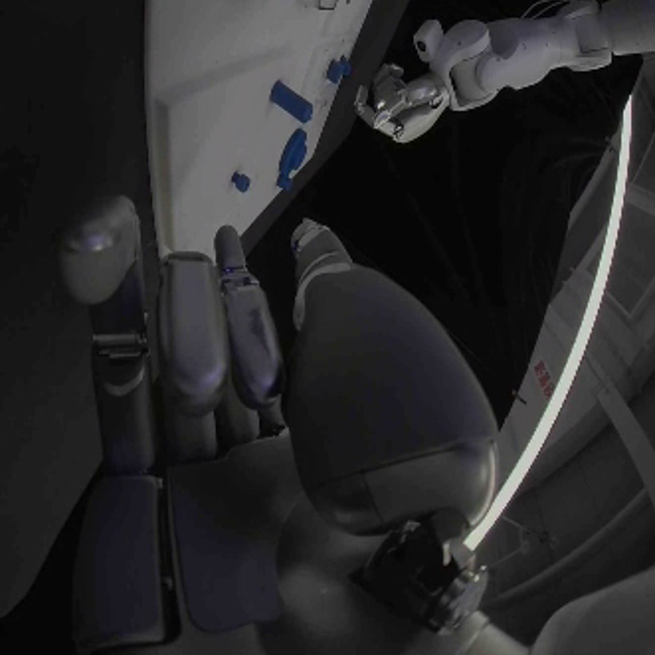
camera range to the surface at <464, 276> (millimeters): 905
camera range to the surface at <376, 252> (millimeters): 878
camera range to the surface at <266, 95> (millimeters): 177
camera range to the surface at <167, 202> (millimeters): 135
camera range to the surface at <202, 113> (millimeters): 119
camera range to the surface at <374, 36> (millimeters): 402
the surface at <159, 200> depth estimate (millimeters): 135
